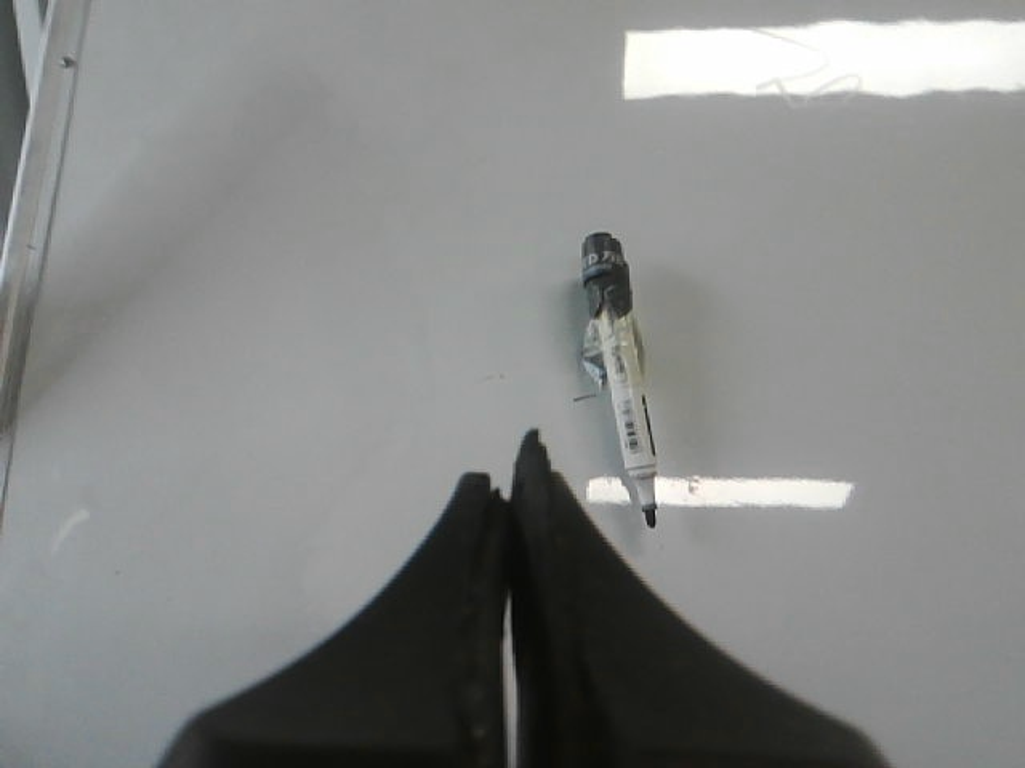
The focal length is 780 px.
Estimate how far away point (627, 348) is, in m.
0.364
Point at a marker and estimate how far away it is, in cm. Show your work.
Pixel: (623, 376)
Endpoints: (598, 232), (627, 474)
Size in pixels = √((627 − 598)² + (474 − 232)²) = 244 px
Real size ≈ 11.4 cm
Distance from the camera = focal length × real size ÷ size in pixels = 780 × 11.4 ÷ 244 = 36.4 cm
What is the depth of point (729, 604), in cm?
35.7
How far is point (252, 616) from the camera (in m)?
0.360
